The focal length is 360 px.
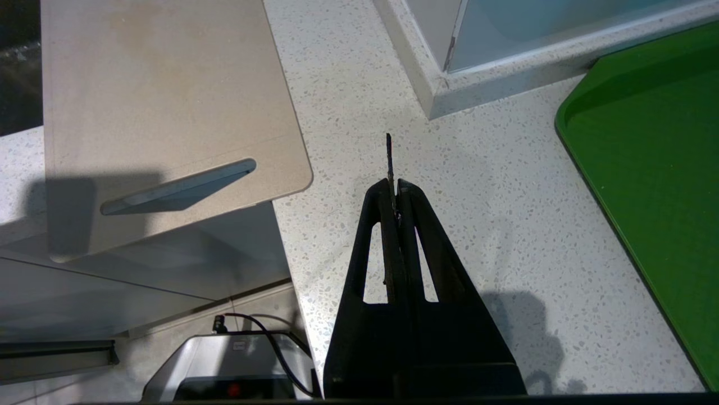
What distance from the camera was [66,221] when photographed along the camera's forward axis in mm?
314

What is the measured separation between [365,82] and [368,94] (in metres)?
0.014

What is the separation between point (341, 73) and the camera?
0.359 meters

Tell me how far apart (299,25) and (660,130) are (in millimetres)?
369

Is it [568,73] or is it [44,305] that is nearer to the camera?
[568,73]

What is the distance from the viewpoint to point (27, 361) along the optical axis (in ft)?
2.559

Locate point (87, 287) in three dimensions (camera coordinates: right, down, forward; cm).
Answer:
(-44.5, 13.7, 58.6)

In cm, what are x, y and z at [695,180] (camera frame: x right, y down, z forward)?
(29.2, -2.0, 31.9)

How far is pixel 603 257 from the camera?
297mm

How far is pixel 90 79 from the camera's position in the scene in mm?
360

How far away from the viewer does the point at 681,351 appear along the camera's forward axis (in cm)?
27.3

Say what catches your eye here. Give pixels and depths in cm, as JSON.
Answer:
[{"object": "board", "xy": [157, 95], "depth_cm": 35.1}]

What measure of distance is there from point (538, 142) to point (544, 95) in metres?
0.054

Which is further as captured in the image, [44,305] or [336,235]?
[44,305]

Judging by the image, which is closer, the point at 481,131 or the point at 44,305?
the point at 481,131

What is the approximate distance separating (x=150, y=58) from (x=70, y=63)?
0.271 feet

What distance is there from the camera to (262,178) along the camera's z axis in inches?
12.82

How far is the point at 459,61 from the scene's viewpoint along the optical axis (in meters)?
0.320
